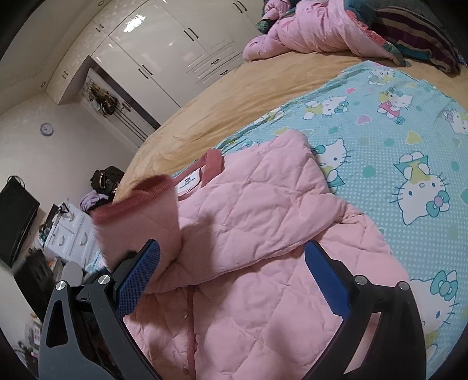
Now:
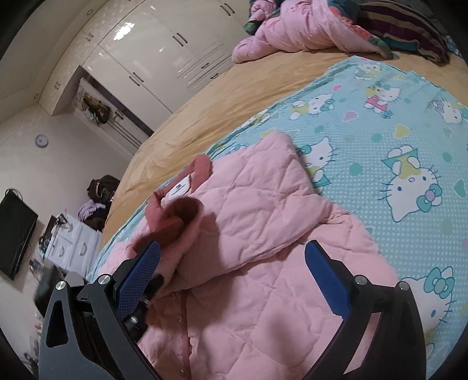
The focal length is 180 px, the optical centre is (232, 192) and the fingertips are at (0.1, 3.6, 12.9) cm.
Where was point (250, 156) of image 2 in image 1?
[266, 152]
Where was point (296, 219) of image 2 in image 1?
[313, 217]
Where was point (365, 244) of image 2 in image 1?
[378, 245]
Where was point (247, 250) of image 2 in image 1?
[262, 246]
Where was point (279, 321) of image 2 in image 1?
[291, 319]
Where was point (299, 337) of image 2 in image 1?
[313, 335]
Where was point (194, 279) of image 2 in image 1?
[202, 275]
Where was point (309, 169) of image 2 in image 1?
[324, 169]
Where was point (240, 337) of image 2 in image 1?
[251, 335]
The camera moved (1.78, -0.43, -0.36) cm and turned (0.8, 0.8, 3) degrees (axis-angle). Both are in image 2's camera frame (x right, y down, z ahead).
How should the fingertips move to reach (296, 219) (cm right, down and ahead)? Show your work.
Match in image 1: (313, 217)
Lens distortion: too large to triangulate
Estimated depth ≈ 19.5 cm
Right of the camera ≈ 7.3 cm
Down from the camera ≈ 3.1 cm
From the fingertips = (right, down, depth) − fingertips = (7.3, 3.1, 19.5) − (0.1, 3.6, 12.9) = (7.2, -0.5, 6.6) cm
Would closing now pinch that exact spot? no
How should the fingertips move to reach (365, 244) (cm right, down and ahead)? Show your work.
Match in image 1: (378, 245)
Lens distortion: too large to triangulate
Estimated depth ≈ 13.6 cm
Right of the camera ≈ 13.1 cm
Down from the camera ≈ 5.2 cm
From the fingertips = (right, down, depth) − fingertips = (13.1, 5.2, 13.6) − (0.1, 3.6, 12.9) = (13.0, 1.6, 0.7) cm
Would closing now pinch that exact spot? no
